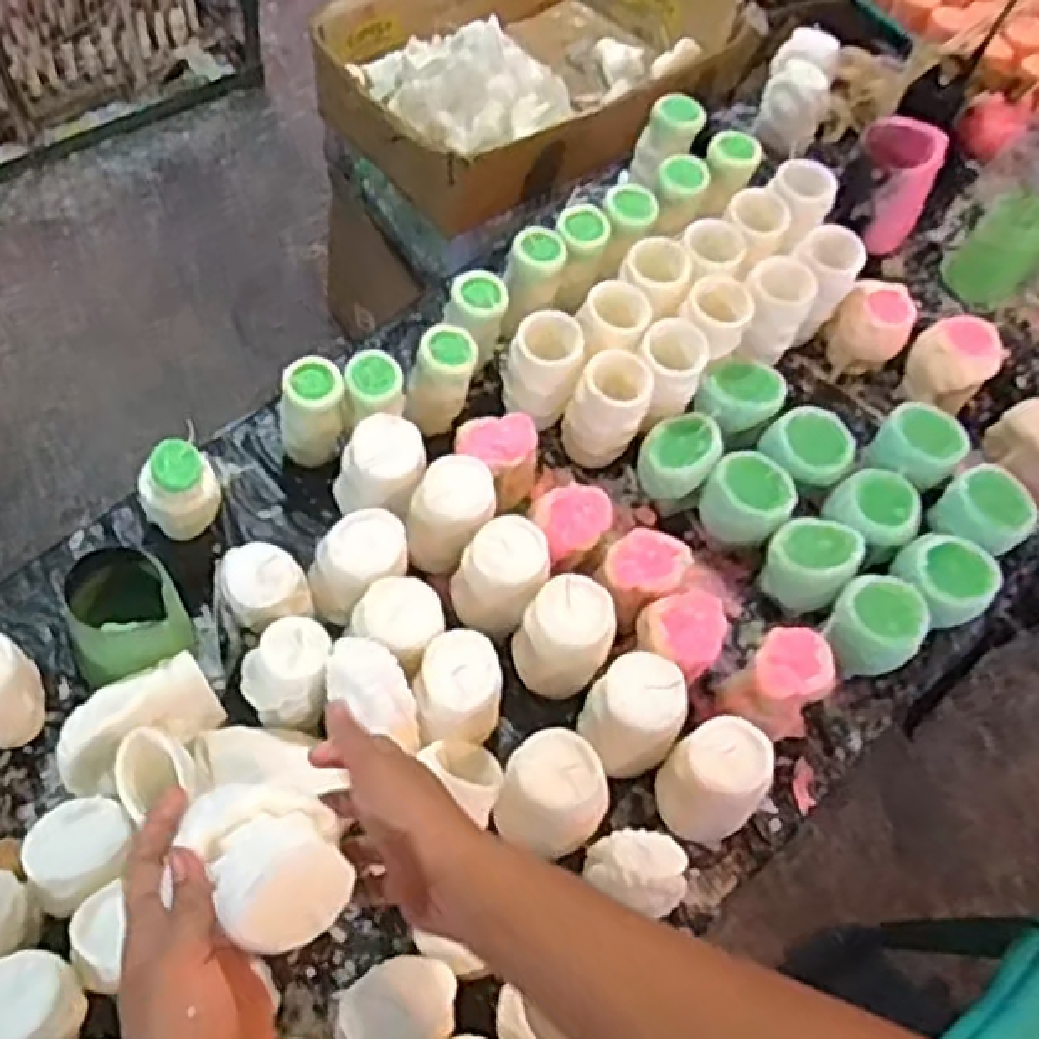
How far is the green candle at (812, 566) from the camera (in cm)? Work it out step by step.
Endpoints: (762, 566), (861, 566)
Real size ~ 8.3 cm
Apparent size = 861 - 762 = 99 px
Focal length ~ 1020 px
Depth = focal length * real size / apparent size = 1020 * 8.3 / 99 = 85.5 cm
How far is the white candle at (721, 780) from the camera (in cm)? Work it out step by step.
Endpoints: (713, 717), (712, 847)
Real size ~ 9.3 cm
Apparent size = sqrt((713 - 712)**2 + (847 - 717)**2) = 130 px
Depth = focal length * real size / apparent size = 1020 * 9.3 / 130 = 73.0 cm
